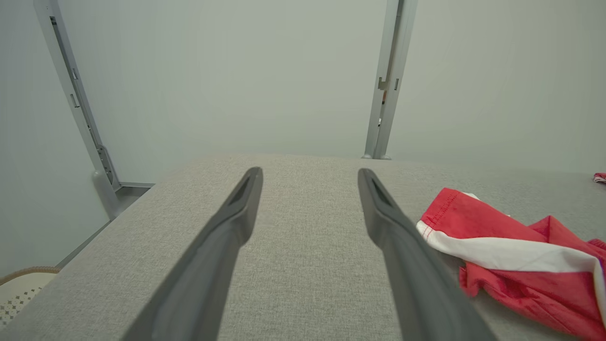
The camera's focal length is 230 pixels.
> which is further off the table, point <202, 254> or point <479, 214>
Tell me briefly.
It's point <202, 254>.
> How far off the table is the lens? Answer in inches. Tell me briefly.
The camera is at 8.4 inches.
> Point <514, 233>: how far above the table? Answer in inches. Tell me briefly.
Its height is 1.8 inches.
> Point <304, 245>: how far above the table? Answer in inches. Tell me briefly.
It's 0.0 inches up.
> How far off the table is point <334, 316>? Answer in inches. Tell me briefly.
It's 0.0 inches up.
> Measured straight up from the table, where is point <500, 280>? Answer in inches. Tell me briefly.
Its height is 0.9 inches.
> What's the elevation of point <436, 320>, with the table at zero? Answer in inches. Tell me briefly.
It's 6.2 inches up.
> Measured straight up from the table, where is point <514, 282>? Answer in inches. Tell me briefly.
Its height is 0.9 inches.
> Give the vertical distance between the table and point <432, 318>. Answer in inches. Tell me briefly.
Its height is 6.2 inches.
